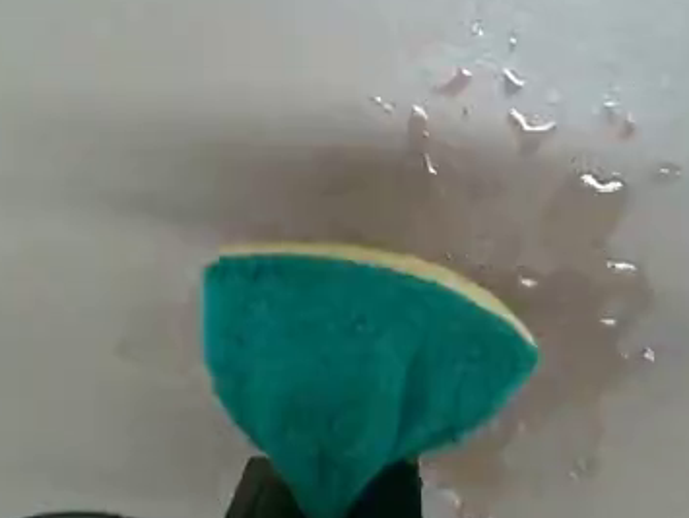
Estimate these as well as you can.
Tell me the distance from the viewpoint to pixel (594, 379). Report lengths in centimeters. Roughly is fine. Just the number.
22
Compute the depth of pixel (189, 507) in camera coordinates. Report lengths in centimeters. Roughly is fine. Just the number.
25
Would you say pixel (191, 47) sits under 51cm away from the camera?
yes
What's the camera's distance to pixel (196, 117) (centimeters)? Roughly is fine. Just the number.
22
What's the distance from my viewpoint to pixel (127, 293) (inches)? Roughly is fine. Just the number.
9
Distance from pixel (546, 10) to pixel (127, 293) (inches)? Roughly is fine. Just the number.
6
